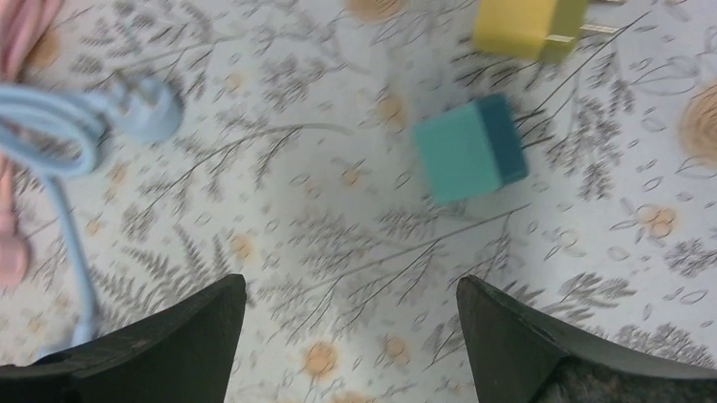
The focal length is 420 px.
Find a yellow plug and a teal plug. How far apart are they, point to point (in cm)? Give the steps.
Yellow plug: pixel (527, 24), depth ≈ 17.7 cm
Teal plug: pixel (469, 148), depth ≈ 18.7 cm
Offset in the image plane ≈ 5.7 cm
Depth offset = 18.7 - 17.7 = 1.0 cm
Distance = sqrt(offset in the image plane^2 + depth offset^2) = sqrt(5.7^2 + 1.0^2) = 5.8 cm
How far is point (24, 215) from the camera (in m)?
0.281
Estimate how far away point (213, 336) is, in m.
0.117
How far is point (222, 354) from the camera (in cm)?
12.6
